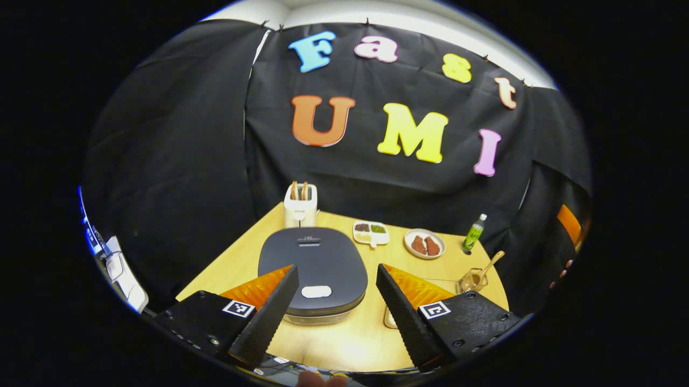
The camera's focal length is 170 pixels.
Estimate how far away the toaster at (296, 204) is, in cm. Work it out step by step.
Physical span ≈ 11.1 cm
Endpoints: (283, 204), (316, 204)
Apparent span = 316 − 283 = 33 px
Distance from the camera = focal length × physical span / apparent span = 170 × 11.1 / 33 = 57.2 cm
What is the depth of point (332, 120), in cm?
73.3
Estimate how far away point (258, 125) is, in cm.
75.6
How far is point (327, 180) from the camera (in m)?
0.858
